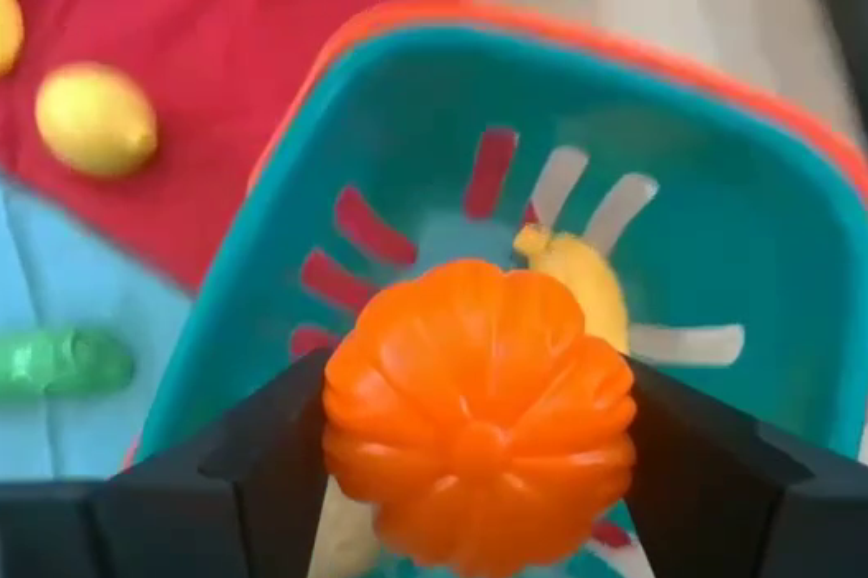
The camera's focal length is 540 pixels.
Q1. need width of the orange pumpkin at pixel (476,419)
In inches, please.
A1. That'd be about 1.8 inches.

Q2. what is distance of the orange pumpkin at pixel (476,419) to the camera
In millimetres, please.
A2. Looks like 83 millimetres.

